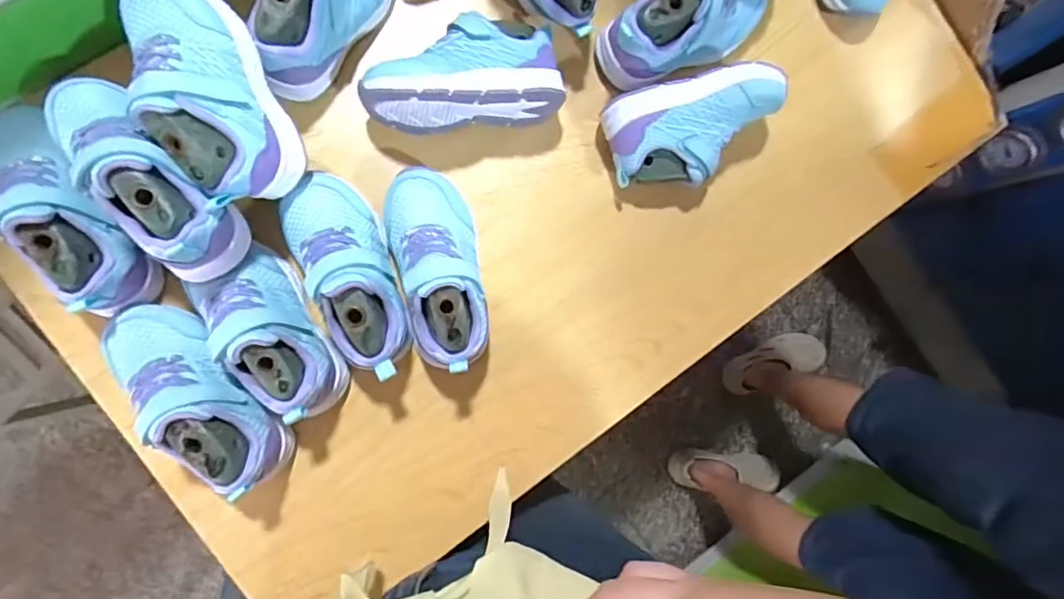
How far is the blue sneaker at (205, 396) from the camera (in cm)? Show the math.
Opposite edges: (117, 315), (255, 483)
Real span parallel to the image plane ≈ 15.4 cm
Apparent span = √((255 − 117)² + (483 − 315)²) = 217 px
Focal length ≈ 550 px
Depth = focal length × real span / apparent span = 550 × 15.4 / 217 = 39.0 cm
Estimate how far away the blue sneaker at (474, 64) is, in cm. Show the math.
Opposite edges: (358, 89), (561, 72)
Real span parallel to the image plane ≈ 15.9 cm
Apparent span = √((561 − 358)² + (89 − 72)²) = 204 px
Depth = focal length × real span / apparent span = 550 × 15.9 / 204 = 42.9 cm
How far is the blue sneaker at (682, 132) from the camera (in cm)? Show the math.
Opposite edges: (604, 138), (787, 89)
Real span parallel to the image plane ≈ 15.7 cm
Apparent span = √((787 − 604)² + (138 − 89)²) = 189 px
Depth = focal length × real span / apparent span = 550 × 15.7 / 189 = 45.7 cm
